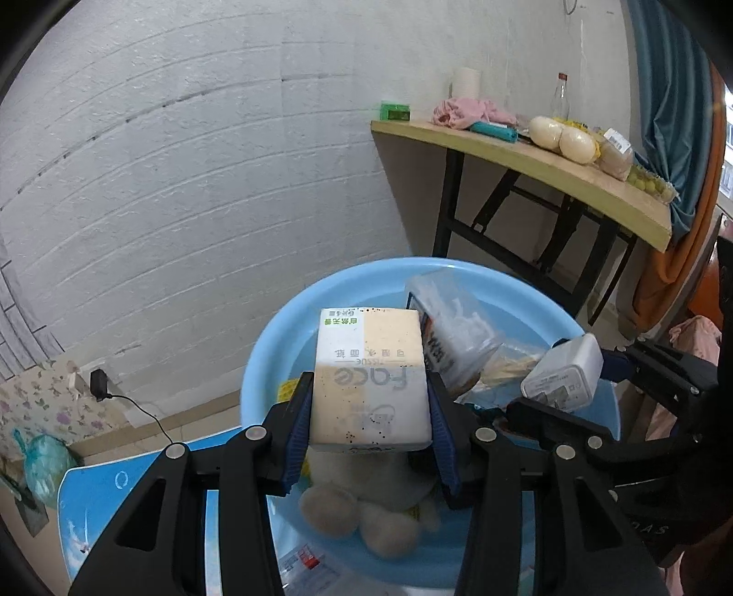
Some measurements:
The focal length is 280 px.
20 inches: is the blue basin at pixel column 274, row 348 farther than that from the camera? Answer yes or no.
no

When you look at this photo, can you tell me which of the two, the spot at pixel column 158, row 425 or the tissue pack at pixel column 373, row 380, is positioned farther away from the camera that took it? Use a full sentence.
As for the spot at pixel column 158, row 425 and the tissue pack at pixel column 373, row 380, the farther away is the spot at pixel column 158, row 425.

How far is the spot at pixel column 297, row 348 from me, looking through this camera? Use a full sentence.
Judging by eye, the spot at pixel column 297, row 348 is 7.9 inches from the camera.

